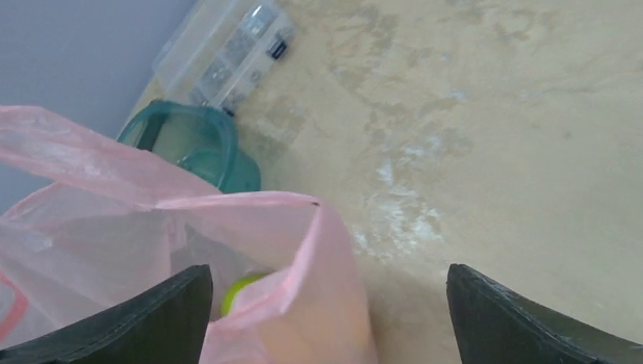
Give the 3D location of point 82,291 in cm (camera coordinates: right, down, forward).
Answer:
(-16.8, 7.7, 31.8)

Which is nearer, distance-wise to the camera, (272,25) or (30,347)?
(30,347)

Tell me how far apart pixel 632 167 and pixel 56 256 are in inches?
16.39

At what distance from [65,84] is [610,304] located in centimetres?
83.9

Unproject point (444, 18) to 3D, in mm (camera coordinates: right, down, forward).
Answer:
(132, -174, 482)

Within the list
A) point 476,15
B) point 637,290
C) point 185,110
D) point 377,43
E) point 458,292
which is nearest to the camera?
point 458,292

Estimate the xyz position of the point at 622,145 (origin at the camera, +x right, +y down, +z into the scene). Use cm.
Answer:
(23.3, -2.9, 34.0)

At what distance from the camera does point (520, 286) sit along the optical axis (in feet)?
1.139

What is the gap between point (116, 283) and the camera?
0.324 metres

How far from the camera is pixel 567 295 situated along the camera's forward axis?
0.326 meters

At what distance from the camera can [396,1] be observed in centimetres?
53.1

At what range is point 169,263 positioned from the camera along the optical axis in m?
0.342

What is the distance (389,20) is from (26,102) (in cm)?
61.6

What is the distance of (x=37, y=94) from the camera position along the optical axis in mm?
766

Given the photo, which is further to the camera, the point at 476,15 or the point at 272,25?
the point at 272,25

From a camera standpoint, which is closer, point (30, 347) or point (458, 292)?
point (30, 347)

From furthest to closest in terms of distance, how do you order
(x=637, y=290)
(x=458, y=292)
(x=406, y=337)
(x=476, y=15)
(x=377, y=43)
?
(x=377, y=43) > (x=476, y=15) > (x=406, y=337) > (x=637, y=290) > (x=458, y=292)

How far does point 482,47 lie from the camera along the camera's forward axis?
0.442 metres

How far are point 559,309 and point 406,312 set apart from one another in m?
0.125

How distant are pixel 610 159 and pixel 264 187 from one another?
1.188 feet

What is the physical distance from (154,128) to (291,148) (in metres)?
0.284

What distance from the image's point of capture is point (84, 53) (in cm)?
78.7

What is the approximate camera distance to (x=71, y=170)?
25.6cm
